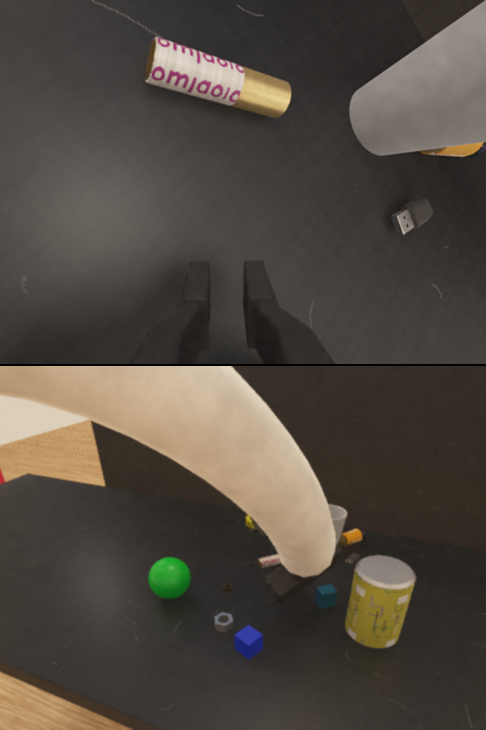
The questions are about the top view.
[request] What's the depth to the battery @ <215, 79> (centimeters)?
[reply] roughly 13 cm
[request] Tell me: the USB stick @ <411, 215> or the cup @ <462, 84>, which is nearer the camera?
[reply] the cup
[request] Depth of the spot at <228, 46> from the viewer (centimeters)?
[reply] roughly 16 cm
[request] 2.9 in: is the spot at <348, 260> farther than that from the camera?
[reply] yes
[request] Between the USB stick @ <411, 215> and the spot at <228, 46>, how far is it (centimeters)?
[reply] roughly 15 cm
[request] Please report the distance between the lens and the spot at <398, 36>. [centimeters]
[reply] roughly 24 cm
